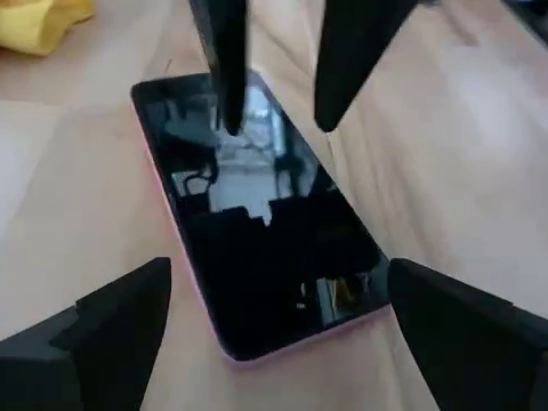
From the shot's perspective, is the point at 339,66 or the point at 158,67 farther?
the point at 158,67

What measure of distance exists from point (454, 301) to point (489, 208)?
4.83 inches

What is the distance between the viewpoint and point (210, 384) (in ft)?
0.373

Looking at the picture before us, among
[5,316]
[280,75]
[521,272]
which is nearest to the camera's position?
[5,316]

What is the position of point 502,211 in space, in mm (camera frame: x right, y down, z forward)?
(109, 3, 183)

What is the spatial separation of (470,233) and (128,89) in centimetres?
18.5

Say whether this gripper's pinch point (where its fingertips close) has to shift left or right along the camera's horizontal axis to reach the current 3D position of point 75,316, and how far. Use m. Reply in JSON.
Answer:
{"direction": "left", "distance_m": 0.039}

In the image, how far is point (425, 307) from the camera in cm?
9.0

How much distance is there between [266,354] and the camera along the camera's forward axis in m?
0.121

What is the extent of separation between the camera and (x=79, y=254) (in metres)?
0.133

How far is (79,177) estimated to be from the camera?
15.4 cm

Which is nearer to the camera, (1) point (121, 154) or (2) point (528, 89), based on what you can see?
(1) point (121, 154)

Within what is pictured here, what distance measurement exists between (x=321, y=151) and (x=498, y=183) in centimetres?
9.1

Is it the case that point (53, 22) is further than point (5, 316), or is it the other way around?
point (53, 22)

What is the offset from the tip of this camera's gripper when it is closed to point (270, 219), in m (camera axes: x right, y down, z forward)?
(-0.004, -0.015, 0.037)

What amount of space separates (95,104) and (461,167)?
0.632 ft

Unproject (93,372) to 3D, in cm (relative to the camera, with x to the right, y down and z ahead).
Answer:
(-3.1, 2.9, 6.1)

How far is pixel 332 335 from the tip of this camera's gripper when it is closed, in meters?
0.037

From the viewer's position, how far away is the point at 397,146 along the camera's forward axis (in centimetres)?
20.0

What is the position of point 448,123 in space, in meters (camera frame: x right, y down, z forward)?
(0.100, -0.047, 0.220)

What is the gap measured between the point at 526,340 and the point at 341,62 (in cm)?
9.3

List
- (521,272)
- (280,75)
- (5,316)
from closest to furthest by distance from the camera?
(5,316), (521,272), (280,75)

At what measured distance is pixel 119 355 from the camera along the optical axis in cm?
7.0

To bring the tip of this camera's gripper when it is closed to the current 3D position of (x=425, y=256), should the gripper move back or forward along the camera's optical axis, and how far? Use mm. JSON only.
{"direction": "forward", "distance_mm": 49}

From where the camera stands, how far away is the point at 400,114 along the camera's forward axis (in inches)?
8.62

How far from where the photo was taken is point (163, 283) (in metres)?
0.095

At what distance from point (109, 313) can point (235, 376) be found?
6.2cm
